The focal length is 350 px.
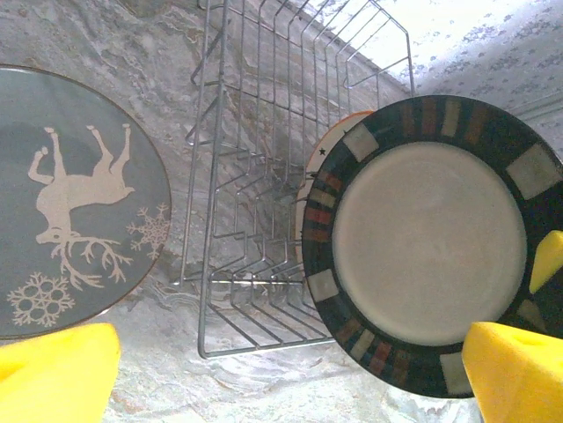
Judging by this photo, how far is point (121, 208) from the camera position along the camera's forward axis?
1.051ft

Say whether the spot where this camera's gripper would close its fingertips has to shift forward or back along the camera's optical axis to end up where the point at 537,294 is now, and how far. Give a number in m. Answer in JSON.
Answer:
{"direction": "forward", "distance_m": 0.094}

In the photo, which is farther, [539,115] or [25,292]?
[539,115]

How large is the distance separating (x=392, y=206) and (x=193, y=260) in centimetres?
21.1

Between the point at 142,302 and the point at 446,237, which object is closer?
the point at 446,237

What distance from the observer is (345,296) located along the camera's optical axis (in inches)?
12.59

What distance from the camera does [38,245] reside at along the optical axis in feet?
0.908

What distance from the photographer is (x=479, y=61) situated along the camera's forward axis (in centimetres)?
66.5

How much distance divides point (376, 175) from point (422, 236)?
0.067 m

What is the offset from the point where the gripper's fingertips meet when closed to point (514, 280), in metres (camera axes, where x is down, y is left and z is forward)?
(0.012, -0.156, 0.143)

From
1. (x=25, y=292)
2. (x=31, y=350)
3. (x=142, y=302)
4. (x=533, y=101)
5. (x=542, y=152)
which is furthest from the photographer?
(x=533, y=101)

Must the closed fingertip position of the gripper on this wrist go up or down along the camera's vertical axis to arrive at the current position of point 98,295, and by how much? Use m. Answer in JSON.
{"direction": "down", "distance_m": 0.036}

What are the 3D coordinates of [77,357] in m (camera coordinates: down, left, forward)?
(0.033, 0.047, 0.078)

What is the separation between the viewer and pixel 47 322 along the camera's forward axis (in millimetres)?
264

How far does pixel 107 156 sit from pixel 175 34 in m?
0.180

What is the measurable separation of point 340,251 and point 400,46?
48.9 centimetres

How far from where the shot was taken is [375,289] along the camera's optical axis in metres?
0.304

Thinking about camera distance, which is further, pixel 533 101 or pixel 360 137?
pixel 533 101

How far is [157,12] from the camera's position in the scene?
1.285 feet

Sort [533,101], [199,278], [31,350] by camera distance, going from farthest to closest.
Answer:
[533,101] > [199,278] > [31,350]

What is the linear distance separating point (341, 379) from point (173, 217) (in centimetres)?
31.7

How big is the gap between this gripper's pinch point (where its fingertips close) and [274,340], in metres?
0.345

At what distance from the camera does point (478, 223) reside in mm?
254

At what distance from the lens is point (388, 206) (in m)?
0.302

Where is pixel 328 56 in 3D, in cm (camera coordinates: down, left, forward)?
(-26.4, -7.3, 58.5)

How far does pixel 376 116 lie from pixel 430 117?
45 millimetres

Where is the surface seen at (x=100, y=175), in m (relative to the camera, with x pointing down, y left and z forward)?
(-0.033, 0.170, 0.315)
